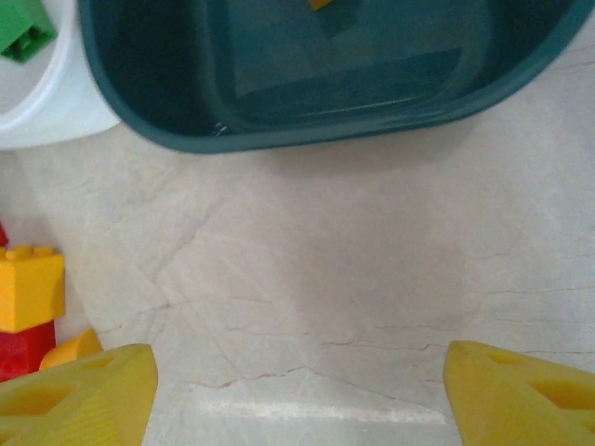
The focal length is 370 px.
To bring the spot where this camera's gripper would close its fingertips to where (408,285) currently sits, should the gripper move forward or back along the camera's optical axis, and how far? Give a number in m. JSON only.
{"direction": "forward", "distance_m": 0.077}

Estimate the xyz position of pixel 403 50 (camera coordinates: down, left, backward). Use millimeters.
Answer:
(-78, -49, -163)

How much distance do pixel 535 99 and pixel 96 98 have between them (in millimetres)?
193

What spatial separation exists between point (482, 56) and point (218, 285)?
165 mm

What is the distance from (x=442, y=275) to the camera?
16.6 centimetres

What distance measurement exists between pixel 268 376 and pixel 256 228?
78 millimetres

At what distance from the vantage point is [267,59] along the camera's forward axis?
17.9 cm

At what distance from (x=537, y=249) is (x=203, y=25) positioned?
7.47 inches

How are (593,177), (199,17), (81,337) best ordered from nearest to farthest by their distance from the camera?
(593,177)
(199,17)
(81,337)

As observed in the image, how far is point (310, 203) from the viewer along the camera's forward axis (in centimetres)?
18.0

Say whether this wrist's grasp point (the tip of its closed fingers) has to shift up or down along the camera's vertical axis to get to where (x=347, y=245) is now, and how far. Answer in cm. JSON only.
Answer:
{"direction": "up", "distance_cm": 2.5}

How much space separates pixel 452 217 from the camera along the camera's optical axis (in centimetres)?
16.3

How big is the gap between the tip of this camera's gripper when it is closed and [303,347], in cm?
9.6

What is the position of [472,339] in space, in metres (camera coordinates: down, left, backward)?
(0.052, -0.081, -0.164)

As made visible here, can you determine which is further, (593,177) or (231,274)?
(231,274)

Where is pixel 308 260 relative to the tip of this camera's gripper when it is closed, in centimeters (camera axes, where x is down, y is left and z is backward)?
(-1.7, -0.6, -8.9)

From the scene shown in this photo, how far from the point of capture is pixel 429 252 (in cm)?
16.7

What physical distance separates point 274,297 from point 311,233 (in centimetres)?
3.9

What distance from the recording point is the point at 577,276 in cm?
15.2

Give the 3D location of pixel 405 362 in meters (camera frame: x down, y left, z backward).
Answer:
(0.066, -0.053, -0.172)

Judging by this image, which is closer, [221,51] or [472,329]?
[472,329]

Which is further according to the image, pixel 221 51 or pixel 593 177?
pixel 221 51

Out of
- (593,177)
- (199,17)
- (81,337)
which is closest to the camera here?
(593,177)

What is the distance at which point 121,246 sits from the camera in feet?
0.690

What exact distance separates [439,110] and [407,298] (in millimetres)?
96

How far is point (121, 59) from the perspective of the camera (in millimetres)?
138

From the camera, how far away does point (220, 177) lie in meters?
0.192
